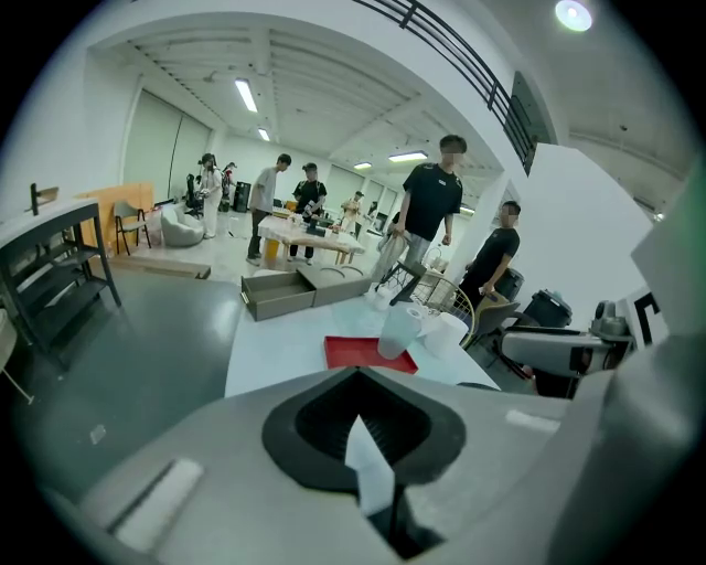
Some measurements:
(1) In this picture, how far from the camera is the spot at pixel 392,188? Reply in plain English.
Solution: That's 4.99 m.
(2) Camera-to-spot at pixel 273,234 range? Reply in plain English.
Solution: I'd say 1.58 m.
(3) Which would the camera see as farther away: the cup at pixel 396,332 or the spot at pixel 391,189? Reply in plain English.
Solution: The spot at pixel 391,189 is further away.
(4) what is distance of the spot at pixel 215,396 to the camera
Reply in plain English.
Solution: About 0.60 m from the camera.
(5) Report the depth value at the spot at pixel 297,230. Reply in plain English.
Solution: Depth: 1.74 m.
